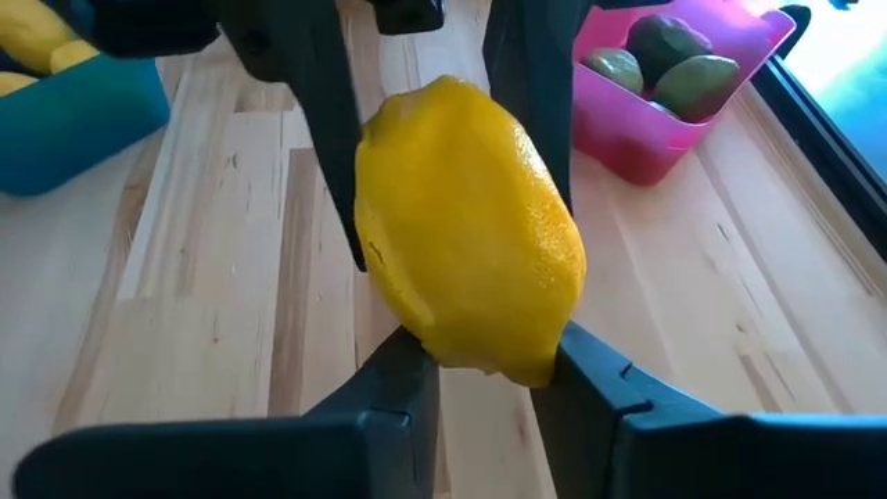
Prompt: If the pink basket at (627, 133) were dragged vertically to the bottom of the photo, would the bottom-right quarter contain it?
(A) yes
(B) no
Response: (A) yes

Prompt: If one arm comes in from the left edge of the photo and another from the right, which arm is farther from the teal basket at (90, 110), right or left?
(A) left
(B) right
Response: (B) right

Prompt: Measuring sideways from the teal basket at (90, 110), which edge of the frame, right or left, could a ruler reach in the shortest distance?
(A) right
(B) left
Response: (B) left

Prompt: When adding a border on one side to centre the pink basket at (627, 133), which side gets the border, right or left?
(A) right
(B) left
Response: (A) right

